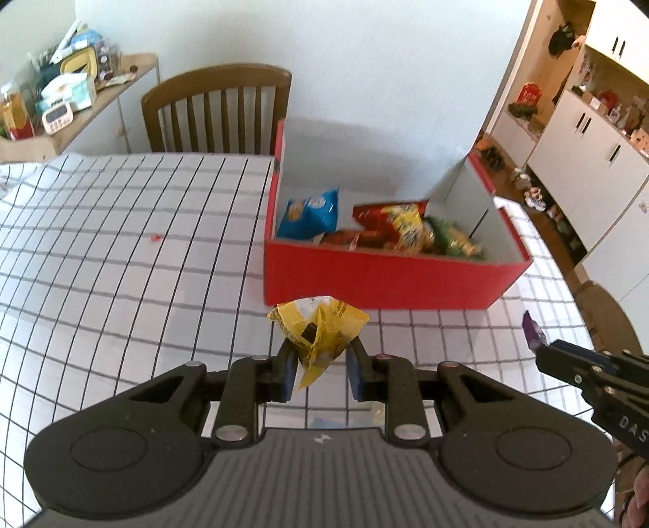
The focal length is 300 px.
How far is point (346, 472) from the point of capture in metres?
0.05

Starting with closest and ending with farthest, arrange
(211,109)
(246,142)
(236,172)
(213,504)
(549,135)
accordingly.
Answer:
(213,504)
(236,172)
(211,109)
(246,142)
(549,135)

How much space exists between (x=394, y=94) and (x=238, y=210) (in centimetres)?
89.9

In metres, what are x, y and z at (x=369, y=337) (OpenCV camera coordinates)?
(0.052, 0.071, 0.316)

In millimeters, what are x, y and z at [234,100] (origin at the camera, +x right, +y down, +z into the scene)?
(-269, -529, 814)

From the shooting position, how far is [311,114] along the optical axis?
3.412 ft

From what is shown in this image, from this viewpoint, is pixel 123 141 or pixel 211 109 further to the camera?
pixel 211 109

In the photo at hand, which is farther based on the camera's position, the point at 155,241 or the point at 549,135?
the point at 549,135

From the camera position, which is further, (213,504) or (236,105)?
(236,105)

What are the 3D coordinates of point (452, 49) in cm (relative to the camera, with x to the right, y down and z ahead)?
(47.4, -79.1, 79.9)

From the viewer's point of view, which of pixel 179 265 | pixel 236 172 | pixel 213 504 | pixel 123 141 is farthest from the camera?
pixel 123 141

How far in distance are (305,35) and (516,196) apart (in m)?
2.05

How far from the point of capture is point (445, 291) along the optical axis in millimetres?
303

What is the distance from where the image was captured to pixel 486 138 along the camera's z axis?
7.944 ft

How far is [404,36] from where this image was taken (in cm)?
78.2

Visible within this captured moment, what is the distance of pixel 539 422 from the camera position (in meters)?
0.05

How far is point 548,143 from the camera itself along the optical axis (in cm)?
174.5

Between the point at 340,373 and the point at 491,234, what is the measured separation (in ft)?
0.84

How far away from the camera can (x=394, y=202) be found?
0.37 m

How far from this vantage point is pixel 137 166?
43.2 cm

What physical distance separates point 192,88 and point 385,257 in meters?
0.79

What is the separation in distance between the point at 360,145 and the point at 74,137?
0.62 meters

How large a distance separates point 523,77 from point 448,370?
3.18m
